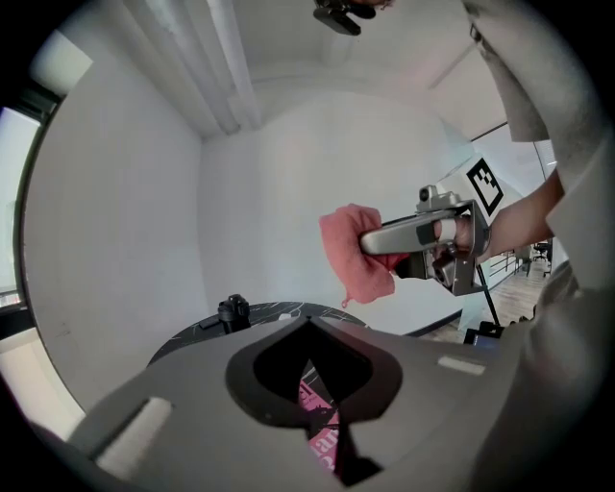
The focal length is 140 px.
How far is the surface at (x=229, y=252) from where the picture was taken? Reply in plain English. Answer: 0.990 meters from the camera.
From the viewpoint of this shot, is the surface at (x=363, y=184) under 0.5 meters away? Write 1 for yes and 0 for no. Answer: 0
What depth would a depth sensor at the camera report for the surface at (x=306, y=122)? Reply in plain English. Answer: Approximately 1.024 meters.
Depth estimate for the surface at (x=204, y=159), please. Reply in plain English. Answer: Approximately 0.985 meters.
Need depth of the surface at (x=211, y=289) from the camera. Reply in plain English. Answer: Around 0.981 meters.
